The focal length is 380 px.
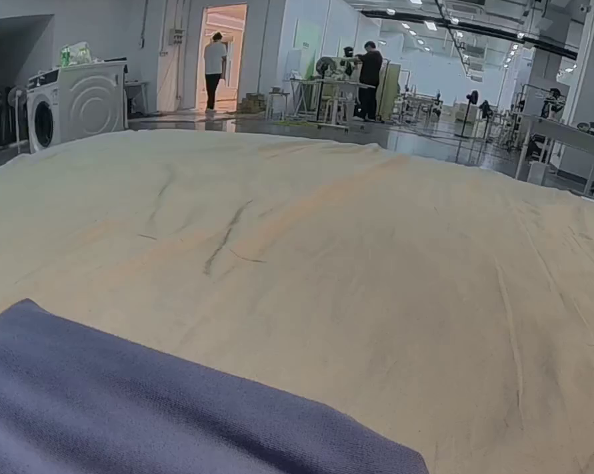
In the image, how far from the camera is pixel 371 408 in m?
0.166

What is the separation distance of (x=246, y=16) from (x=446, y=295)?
25.739 feet

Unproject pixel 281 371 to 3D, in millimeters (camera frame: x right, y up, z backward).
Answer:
(-10, -69, -191)

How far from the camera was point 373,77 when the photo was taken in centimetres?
632.8

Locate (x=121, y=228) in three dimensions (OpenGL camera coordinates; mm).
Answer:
(-183, 17, -379)

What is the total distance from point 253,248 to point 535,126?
3049 mm

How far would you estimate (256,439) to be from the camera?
5.21 inches

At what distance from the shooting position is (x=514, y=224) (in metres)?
0.468

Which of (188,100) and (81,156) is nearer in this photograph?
(81,156)

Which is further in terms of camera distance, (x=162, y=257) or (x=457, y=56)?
(x=457, y=56)

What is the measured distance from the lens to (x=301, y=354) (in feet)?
0.668

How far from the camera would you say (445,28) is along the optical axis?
19.726ft

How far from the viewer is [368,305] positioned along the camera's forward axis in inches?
9.90

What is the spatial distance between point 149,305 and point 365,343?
147 millimetres

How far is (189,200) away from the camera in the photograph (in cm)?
46.1

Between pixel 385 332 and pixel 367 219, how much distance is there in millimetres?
209

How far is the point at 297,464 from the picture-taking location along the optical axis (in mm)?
121

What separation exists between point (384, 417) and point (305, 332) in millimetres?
77

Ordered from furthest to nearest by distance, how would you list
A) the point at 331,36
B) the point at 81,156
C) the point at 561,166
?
the point at 331,36 > the point at 561,166 > the point at 81,156

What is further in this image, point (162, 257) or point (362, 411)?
point (162, 257)

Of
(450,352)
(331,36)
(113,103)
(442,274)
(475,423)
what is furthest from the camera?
(331,36)

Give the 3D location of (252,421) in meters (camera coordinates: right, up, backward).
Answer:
(-0.020, -0.072, -0.139)

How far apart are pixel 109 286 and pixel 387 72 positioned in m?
6.978
